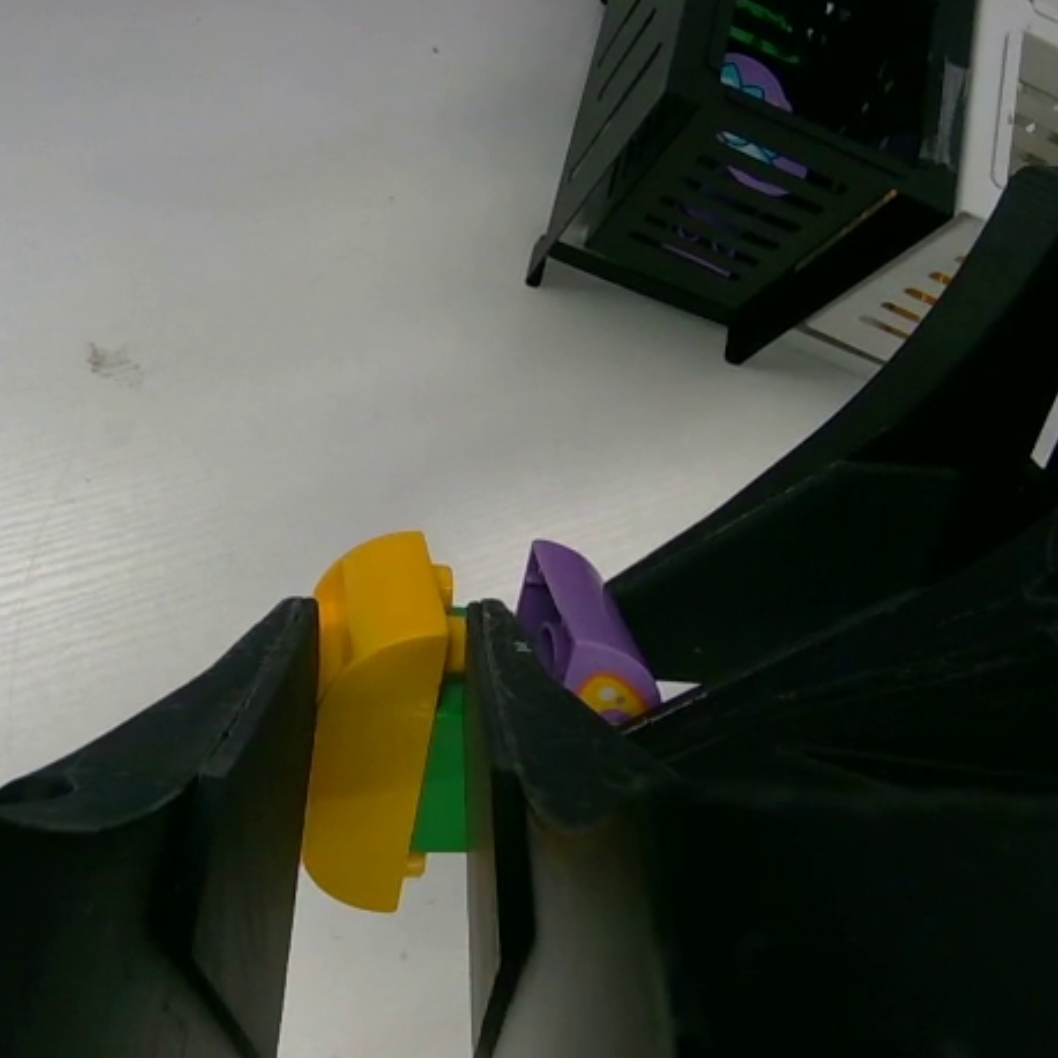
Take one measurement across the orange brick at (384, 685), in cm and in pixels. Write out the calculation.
Physical size: about 6.8 cm
Endpoints: (374, 911), (391, 535)
Size in pixels = sqrt((391 - 374)^2 + (911 - 535)^2) = 376 px
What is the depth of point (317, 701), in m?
0.140
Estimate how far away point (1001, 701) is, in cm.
11.1
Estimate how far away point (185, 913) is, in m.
0.067
